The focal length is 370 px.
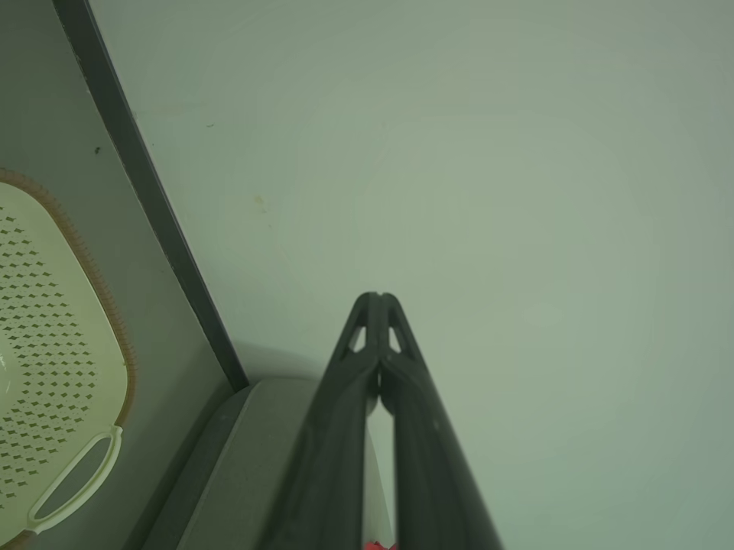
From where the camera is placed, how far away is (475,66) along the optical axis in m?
0.339

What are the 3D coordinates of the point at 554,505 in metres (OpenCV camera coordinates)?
(0.301, 0.370, 0.564)

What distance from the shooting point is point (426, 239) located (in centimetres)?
42.4

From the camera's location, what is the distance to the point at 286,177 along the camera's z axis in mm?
434

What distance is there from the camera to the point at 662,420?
450 mm

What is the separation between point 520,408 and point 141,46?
63.4 centimetres

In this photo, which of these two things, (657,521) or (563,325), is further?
(657,521)

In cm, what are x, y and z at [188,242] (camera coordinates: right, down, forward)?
(-24.5, -4.4, 51.5)

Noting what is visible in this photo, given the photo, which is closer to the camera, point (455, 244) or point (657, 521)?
point (455, 244)

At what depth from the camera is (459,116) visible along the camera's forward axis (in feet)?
1.181

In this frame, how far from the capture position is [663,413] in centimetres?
44.6

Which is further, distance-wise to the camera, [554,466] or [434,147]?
[554,466]

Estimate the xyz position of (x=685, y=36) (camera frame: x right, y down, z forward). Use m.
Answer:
(0.257, -0.193, 0.290)

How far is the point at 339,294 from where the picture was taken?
0.489 meters

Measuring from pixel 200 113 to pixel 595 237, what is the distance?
0.448 metres

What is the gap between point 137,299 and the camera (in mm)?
457

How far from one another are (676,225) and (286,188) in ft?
1.339

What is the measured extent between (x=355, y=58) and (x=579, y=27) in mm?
195

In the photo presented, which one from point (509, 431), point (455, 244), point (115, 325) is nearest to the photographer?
point (115, 325)

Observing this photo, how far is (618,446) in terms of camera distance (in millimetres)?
485

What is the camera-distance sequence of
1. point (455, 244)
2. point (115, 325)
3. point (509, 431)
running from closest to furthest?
1. point (115, 325)
2. point (455, 244)
3. point (509, 431)

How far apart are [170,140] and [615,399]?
0.636 m

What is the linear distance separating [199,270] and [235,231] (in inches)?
3.83
